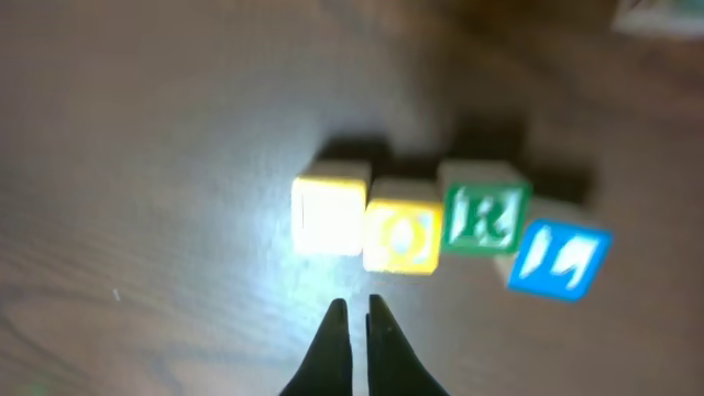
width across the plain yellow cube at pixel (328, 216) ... 0.029 metres
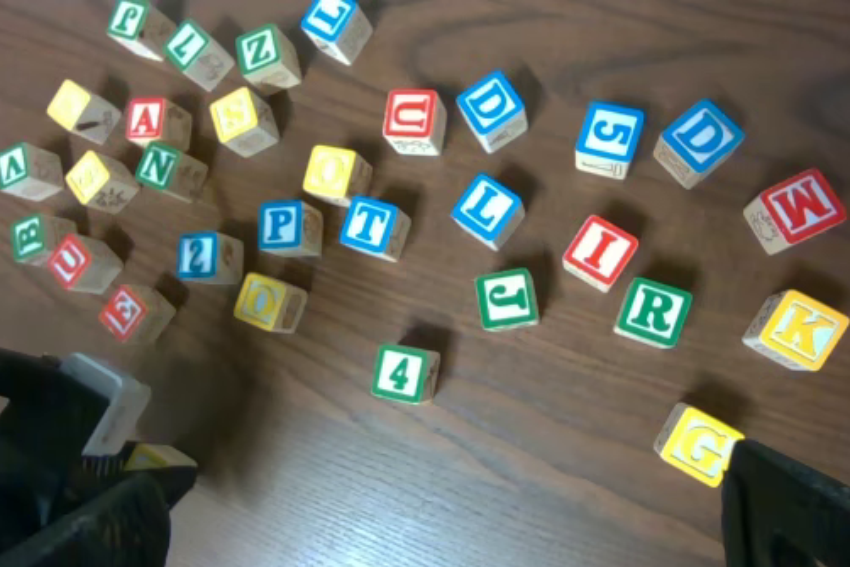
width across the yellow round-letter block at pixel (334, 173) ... 0.041 metres
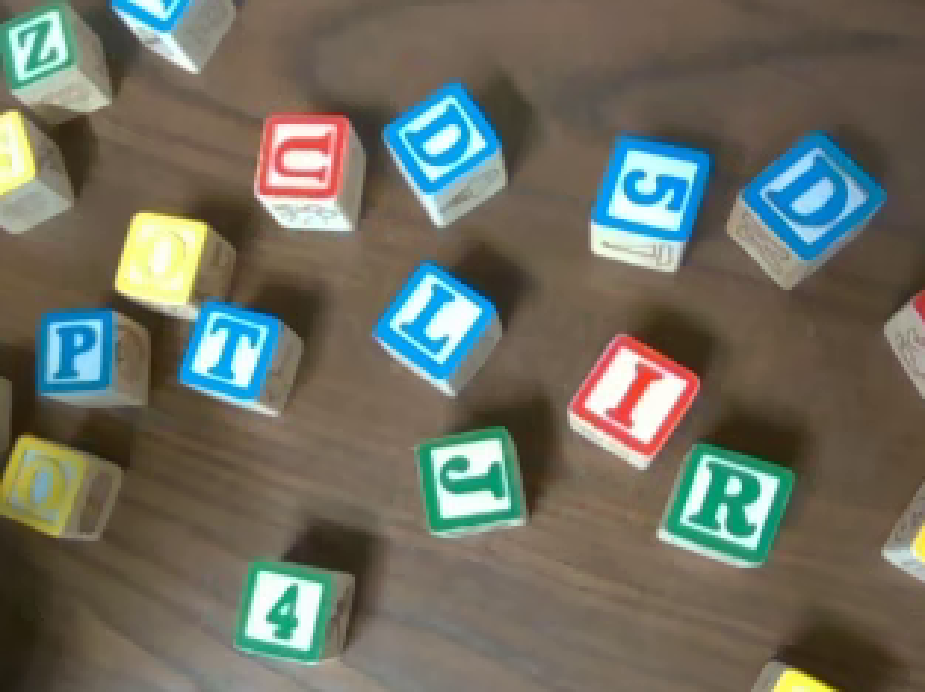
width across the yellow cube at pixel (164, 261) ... 0.041 metres
